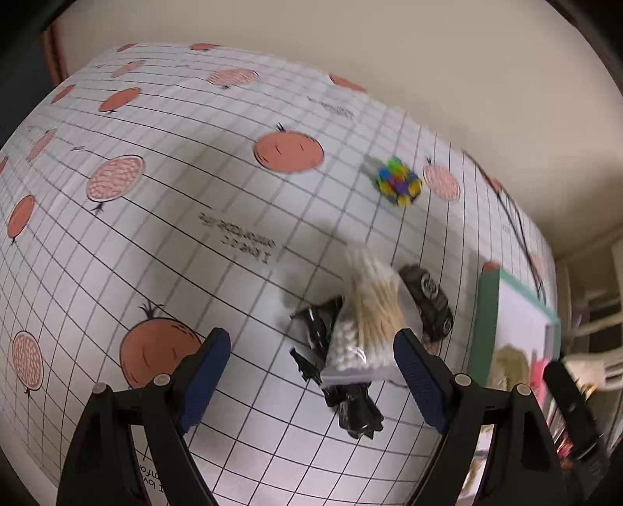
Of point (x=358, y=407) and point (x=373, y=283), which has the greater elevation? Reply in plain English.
It's point (x=373, y=283).
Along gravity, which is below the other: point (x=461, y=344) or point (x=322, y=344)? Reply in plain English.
It's point (x=461, y=344).
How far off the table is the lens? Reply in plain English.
The camera is at 169 mm.
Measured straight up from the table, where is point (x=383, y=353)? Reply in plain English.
Its height is 40 mm.
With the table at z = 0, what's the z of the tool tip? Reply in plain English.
I'd estimate 38 mm.
